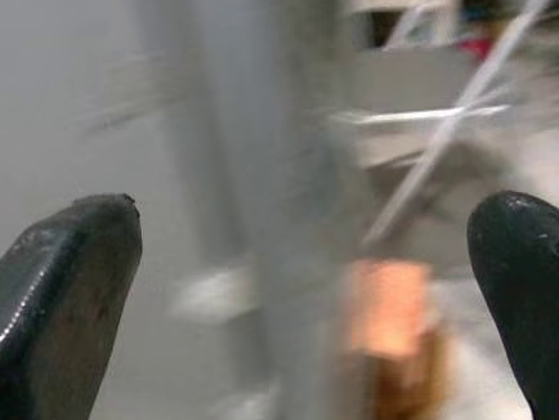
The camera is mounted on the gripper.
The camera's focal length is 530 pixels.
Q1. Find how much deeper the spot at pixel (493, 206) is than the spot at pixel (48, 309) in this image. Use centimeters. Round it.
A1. Approximately 3 cm.

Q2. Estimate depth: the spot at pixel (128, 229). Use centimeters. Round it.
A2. I'd estimate 9 cm.

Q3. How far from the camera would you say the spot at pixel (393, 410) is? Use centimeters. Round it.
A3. It's 92 cm away.

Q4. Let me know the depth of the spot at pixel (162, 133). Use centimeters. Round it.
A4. About 25 cm from the camera.

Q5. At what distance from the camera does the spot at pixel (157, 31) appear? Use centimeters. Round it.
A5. 22 cm, roughly.

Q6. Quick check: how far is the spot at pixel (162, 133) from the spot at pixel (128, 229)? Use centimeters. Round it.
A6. 17 cm

